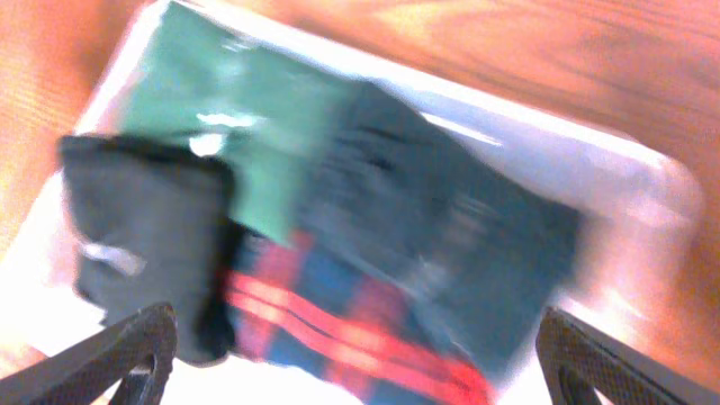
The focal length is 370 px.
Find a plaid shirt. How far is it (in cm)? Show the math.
Position in the image: (323, 320)
Opposite edges: (231, 277), (479, 373)
Span in pixels = √((479 - 231)² + (373 - 277)²) = 266 px
True span ≈ 18.0 cm
Depth = focal length · true span / span in pixels = 370 · 18.0 / 266 = 25.0 cm
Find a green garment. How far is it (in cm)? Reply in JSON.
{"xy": [221, 88], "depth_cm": 24.9}
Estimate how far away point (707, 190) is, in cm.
31.2
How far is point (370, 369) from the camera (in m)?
0.24
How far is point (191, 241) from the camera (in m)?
0.23
